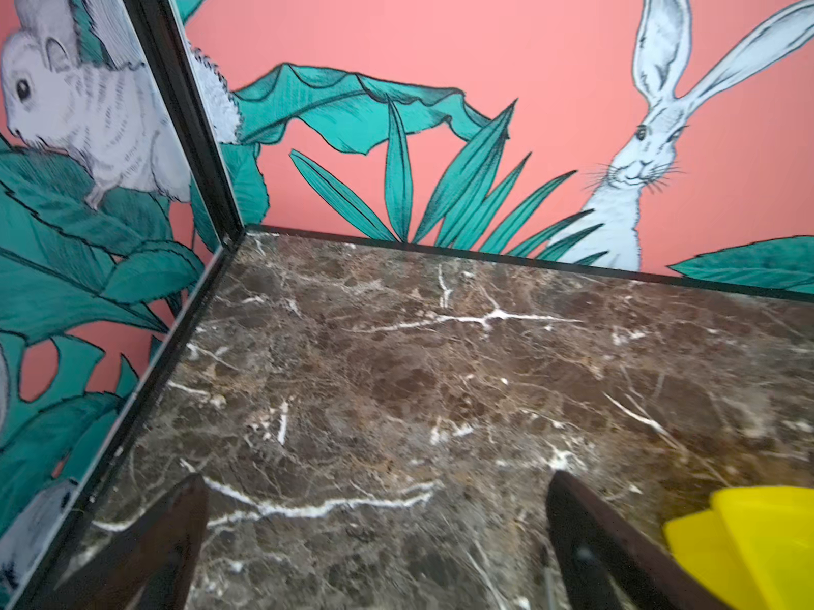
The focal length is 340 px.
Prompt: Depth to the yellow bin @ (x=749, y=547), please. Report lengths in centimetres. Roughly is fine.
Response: 22

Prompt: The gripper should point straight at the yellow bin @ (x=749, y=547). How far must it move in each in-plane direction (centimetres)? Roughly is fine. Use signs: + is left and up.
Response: -24, -14

